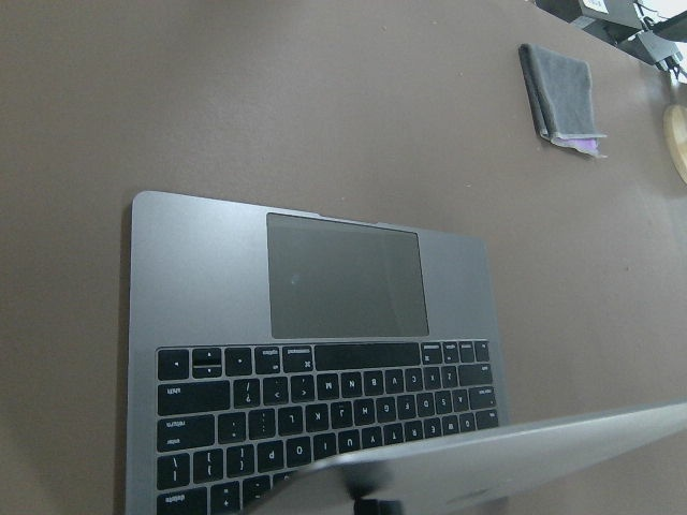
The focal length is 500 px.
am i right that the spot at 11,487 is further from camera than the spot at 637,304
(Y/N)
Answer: N.
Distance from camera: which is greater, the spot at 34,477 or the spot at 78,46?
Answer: spot at 78,46
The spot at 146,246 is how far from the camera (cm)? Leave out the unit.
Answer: 28.8
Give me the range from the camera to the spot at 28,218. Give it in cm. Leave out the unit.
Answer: 26.5
